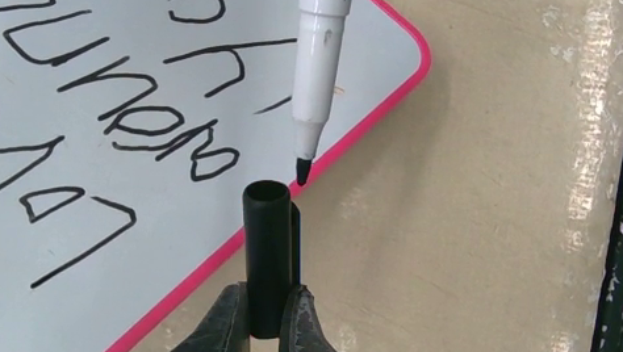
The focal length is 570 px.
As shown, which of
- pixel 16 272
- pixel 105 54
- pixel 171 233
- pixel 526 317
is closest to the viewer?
pixel 16 272

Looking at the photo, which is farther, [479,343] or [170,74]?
[479,343]

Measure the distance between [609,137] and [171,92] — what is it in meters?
0.248

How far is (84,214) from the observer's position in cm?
23.2

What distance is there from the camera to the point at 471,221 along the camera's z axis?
34.0 cm

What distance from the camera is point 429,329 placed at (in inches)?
13.30

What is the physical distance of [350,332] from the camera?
1.131 ft

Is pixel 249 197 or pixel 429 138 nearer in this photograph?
pixel 249 197

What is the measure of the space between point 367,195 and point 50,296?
0.643 ft

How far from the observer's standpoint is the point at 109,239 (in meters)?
0.229

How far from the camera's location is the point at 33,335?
0.205 m

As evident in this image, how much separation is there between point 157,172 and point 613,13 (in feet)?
0.907

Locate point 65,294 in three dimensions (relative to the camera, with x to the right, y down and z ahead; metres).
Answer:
(-0.096, 0.046, 0.215)

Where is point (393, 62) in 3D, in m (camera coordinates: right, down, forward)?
(0.045, -0.062, 0.315)

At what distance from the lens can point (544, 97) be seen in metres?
0.340

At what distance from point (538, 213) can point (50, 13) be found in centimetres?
28.5

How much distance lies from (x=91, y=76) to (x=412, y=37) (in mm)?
175

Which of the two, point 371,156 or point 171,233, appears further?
point 371,156

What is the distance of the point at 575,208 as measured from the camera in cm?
33.1

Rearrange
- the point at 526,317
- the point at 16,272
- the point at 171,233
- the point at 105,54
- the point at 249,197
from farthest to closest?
the point at 526,317 > the point at 105,54 > the point at 171,233 > the point at 16,272 > the point at 249,197

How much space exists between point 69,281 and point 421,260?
0.671 ft

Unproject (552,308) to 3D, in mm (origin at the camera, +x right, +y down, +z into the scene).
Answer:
(141, 78, 328)

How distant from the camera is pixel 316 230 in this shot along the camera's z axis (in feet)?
1.159
